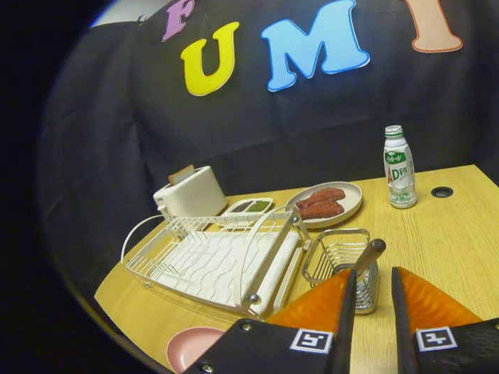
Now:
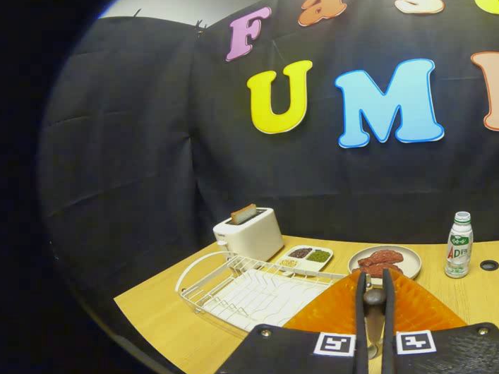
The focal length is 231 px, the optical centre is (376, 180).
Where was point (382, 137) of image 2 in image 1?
[308, 73]
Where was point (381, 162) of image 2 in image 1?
[311, 99]
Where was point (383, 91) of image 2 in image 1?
[306, 32]
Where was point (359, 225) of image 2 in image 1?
[299, 171]
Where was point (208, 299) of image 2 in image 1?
[154, 269]
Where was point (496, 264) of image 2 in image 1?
[450, 191]
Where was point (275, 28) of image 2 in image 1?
[207, 3]
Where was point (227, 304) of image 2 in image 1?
[169, 269]
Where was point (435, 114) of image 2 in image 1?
[359, 43]
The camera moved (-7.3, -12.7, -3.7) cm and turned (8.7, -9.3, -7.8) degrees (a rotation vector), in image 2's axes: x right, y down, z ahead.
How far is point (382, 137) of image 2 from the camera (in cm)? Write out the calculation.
Match in image 1: (308, 73)
Lens distortion: too large to triangulate
Estimated depth ≈ 70.6 cm
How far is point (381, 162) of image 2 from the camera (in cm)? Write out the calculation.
Match in image 1: (311, 99)
Lens distortion: too large to triangulate
Estimated depth ≈ 72.4 cm
